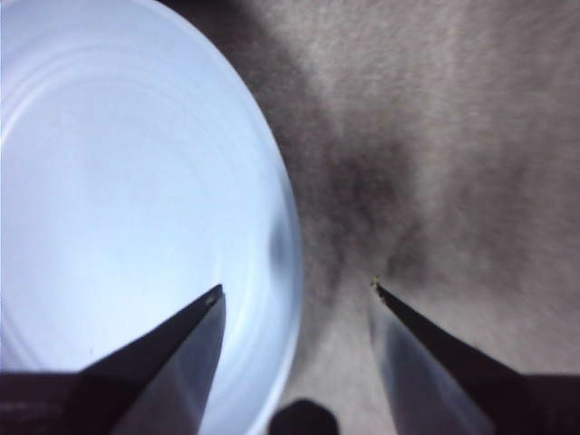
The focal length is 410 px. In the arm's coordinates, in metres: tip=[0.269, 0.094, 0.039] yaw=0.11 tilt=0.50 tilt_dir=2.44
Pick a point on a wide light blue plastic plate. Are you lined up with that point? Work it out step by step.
Wide light blue plastic plate: at (117, 180)
Going straight down, the gripper lands at: (327, 295)
Gap right in the image ≈ -0.088 m
Gap up in the image ≈ 0.043 m
Image right, in the arm's axes = (cos(yaw), sin(yaw)) = (cos(0.11), sin(0.11)) = (0.994, 0.110)
Image up, in the arm's axes = (-sin(yaw), cos(yaw)) = (-0.110, 0.994)
Move = gap right × image right + gap up × image up = -0.088 × (0.994, 0.110) + 0.043 × (-0.110, 0.994) = (-0.092, 0.033) m
Target = tip + move = (0.269, 0.094) + (-0.092, 0.033) = (0.177, 0.127) m
Distance to move = √((-0.092)² + 0.033²) = 0.098 m
Lined up (within 0.02 m)? 0.098 ≥ 0.02, so no
